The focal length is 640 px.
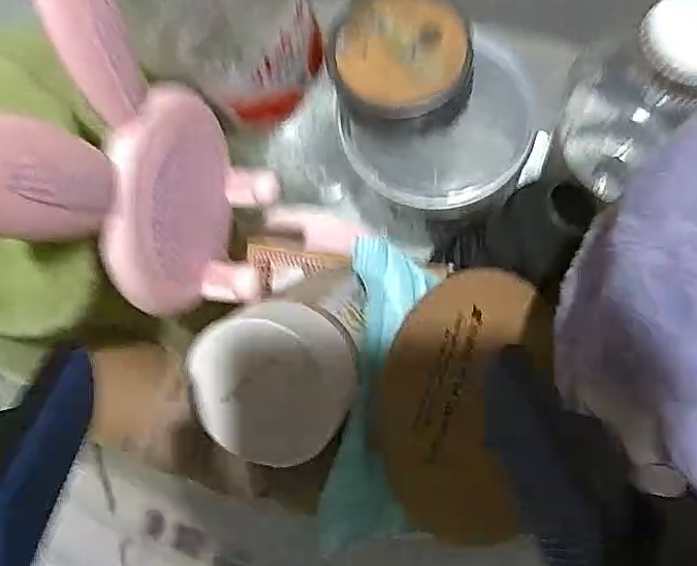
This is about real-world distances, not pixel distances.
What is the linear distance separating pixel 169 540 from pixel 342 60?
0.861ft

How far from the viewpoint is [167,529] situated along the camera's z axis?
32.4 cm

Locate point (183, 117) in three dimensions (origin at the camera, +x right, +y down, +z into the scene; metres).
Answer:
(-0.055, -0.054, 0.201)

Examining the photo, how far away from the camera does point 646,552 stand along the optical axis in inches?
2.75

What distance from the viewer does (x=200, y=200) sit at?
21.7cm

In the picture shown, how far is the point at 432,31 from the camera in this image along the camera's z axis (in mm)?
230

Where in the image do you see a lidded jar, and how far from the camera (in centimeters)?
(405, 56), 23.0 centimeters

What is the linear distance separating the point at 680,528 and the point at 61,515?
0.337 meters

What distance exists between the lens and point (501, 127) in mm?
257

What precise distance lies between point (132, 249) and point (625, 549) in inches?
6.34

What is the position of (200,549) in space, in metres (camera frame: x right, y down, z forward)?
(-0.076, 0.147, 0.319)

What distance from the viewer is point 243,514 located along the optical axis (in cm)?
32.1

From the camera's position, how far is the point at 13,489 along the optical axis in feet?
0.237

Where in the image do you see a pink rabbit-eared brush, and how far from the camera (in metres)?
[161,190], 0.198 metres

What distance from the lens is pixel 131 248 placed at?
0.617ft

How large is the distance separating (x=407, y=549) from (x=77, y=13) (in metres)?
0.281

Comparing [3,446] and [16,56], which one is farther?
[16,56]
